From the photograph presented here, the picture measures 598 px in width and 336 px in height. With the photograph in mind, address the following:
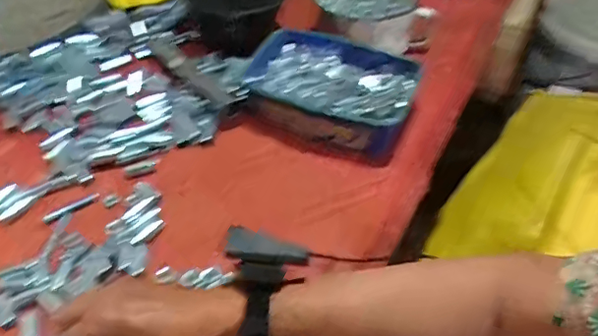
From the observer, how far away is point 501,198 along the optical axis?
102.1 centimetres

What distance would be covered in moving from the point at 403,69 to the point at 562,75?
66.1cm

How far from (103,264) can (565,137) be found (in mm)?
721

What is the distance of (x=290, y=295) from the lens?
450mm

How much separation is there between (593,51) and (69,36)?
1.018 meters

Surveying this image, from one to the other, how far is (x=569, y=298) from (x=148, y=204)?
16.25 inches

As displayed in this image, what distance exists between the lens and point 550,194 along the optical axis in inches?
39.64

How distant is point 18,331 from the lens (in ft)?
1.620

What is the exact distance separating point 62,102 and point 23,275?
271 millimetres

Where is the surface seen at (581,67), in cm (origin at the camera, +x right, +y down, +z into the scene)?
(62.6, -22.3, 121.6)

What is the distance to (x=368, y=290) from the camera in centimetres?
46.8

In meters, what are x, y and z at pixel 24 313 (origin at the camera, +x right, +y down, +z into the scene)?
(-0.252, 0.134, 0.504)

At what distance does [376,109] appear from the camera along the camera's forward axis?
66.5 centimetres

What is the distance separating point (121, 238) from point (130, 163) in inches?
4.25

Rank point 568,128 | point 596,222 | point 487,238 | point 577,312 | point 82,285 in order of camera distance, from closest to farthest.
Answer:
1. point 577,312
2. point 82,285
3. point 568,128
4. point 596,222
5. point 487,238

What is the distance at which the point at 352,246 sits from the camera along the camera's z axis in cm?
59.4

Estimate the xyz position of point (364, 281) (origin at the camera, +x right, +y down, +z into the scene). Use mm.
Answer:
(56, 97, 468)

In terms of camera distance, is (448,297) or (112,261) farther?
(112,261)

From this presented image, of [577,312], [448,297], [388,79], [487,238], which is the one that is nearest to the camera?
[577,312]

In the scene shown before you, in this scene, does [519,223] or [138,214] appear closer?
[138,214]

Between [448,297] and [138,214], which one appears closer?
[448,297]

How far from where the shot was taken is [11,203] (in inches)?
23.25

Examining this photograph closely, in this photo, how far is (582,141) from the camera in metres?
0.845
